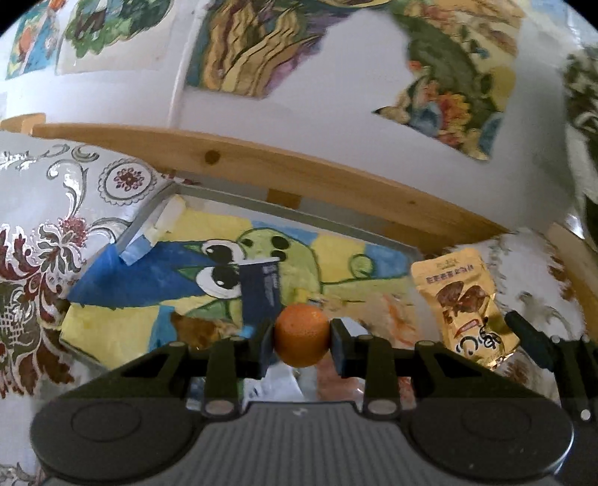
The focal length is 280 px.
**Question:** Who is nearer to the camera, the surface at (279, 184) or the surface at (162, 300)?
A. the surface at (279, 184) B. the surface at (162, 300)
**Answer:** B

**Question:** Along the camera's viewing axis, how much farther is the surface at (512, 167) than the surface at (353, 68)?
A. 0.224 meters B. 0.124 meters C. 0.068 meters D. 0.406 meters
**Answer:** C

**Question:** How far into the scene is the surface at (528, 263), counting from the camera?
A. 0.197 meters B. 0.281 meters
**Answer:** B

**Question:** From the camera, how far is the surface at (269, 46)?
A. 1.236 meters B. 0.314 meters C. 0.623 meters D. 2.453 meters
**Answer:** B

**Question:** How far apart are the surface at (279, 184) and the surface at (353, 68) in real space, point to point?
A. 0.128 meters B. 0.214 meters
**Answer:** B

